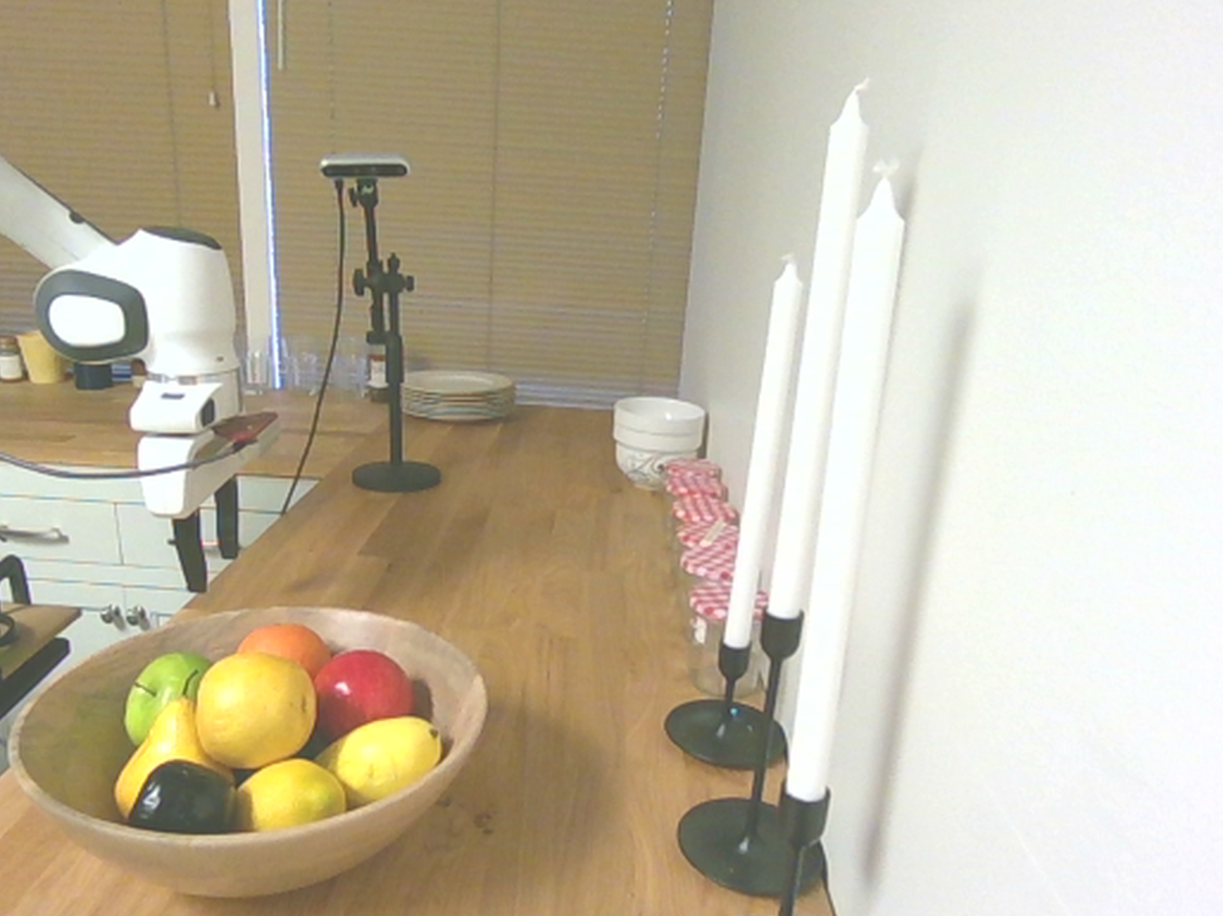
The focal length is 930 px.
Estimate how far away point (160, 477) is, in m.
0.850
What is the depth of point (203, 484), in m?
0.906
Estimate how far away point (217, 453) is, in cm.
94.0
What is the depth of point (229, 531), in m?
1.016
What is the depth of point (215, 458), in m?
0.934
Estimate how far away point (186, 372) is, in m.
0.873
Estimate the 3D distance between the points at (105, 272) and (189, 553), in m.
0.273
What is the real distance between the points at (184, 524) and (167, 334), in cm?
18.2
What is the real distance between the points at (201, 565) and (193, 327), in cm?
23.4
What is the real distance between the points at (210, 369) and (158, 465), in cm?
10.4
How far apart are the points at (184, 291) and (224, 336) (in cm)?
5.7
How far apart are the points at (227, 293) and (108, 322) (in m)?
0.108
